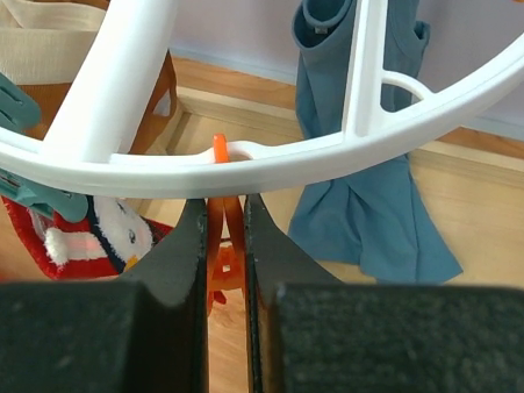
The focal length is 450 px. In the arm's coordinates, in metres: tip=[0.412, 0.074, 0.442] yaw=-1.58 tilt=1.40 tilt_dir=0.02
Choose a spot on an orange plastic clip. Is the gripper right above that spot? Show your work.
Orange plastic clip: at (224, 206)
Spot straight below the gripper: (231, 201)
Offset right in the picture ≈ 0.002 m
Offset up in the picture ≈ -0.010 m
Picture right, in the arm's axes = (cos(yaw), sin(yaw)) = (cos(-1.58), sin(-1.58)) = (-0.009, -1.000)
Picture up, in the arm's axes = (-sin(yaw), cos(yaw)) = (1.000, -0.009)
Move = offset right · picture right + offset up · picture up = 0.002 · (-0.009, -1.000) + (-0.010) · (1.000, -0.009) = (-0.010, -0.002) m
Target = tip + move = (0.412, 0.074) + (-0.010, -0.002) = (0.402, 0.072) m
Length of the move = √((-0.010)² + (-0.002)²) = 0.010 m
Lined up (within 0.02 m)? 0.010 < 0.02, so yes
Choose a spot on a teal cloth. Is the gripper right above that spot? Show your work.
Teal cloth: at (364, 218)
Spot straight below the gripper: (231, 201)
Offset right in the picture ≈ 0.099 m
Offset up in the picture ≈ 0.138 m (as if seen from straight overhead; perspective puts the point's pixel below the landing spot)
Picture right, in the arm's axes = (cos(yaw), sin(yaw)) = (cos(-1.58), sin(-1.58)) = (-0.009, -1.000)
Picture up, in the arm's axes = (-sin(yaw), cos(yaw)) = (1.000, -0.009)
Move = offset right · picture right + offset up · picture up = 0.099 · (-0.009, -1.000) + 0.138 · (1.000, -0.009) = (0.137, -0.100) m
Target = tip + move = (0.412, 0.074) + (0.137, -0.100) = (0.549, -0.026) m
Length of the move = √(0.137² + (-0.100)²) = 0.170 m
Lined up (within 0.02 m)? 0.170 ≥ 0.02, so no
